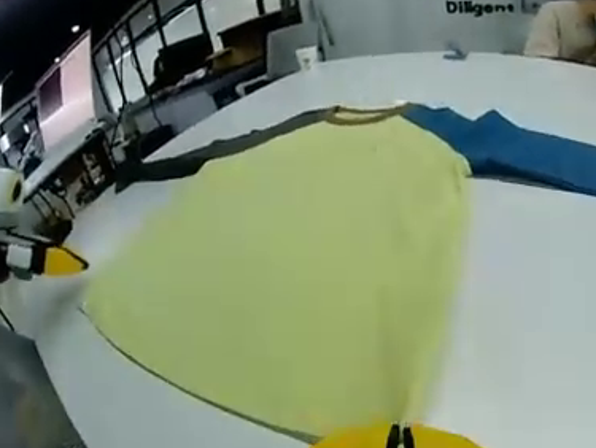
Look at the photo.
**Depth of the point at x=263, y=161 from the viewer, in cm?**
The point at x=263, y=161 sits about 42.5cm away.

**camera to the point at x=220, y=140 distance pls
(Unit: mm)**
Maybe 593mm.

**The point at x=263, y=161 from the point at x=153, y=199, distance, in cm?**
I'd say 18.9cm.

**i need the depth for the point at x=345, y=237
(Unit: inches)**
It's roughly 9.8in from the lens.

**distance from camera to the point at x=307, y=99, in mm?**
The point at x=307, y=99 sits about 681mm away.

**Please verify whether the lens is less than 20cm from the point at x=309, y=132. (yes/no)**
No

